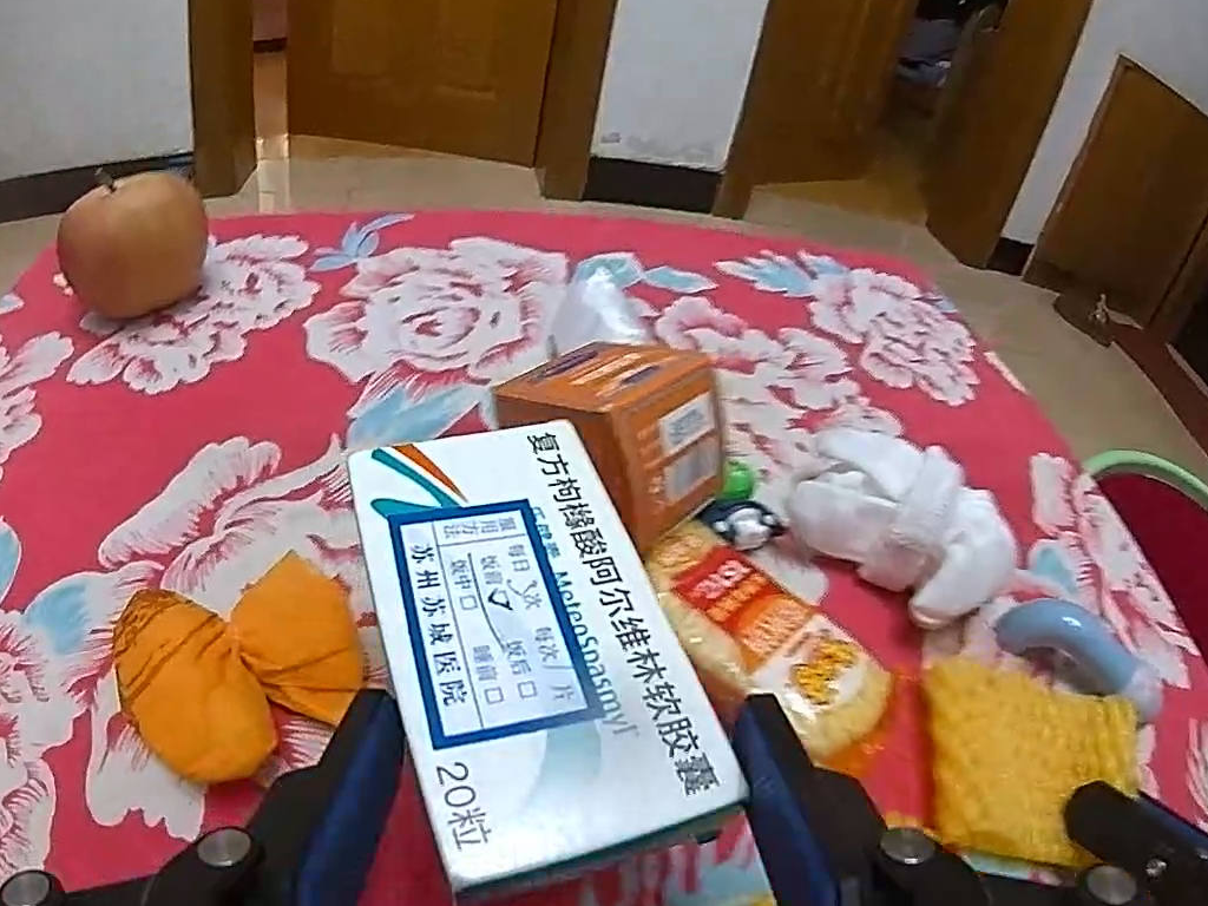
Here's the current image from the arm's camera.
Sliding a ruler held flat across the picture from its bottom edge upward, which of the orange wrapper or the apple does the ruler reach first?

the orange wrapper

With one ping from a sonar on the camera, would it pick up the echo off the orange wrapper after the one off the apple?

no

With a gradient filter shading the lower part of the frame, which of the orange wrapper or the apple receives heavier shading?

the orange wrapper

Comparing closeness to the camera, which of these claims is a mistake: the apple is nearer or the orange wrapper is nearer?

the apple is nearer

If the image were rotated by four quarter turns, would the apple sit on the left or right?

left

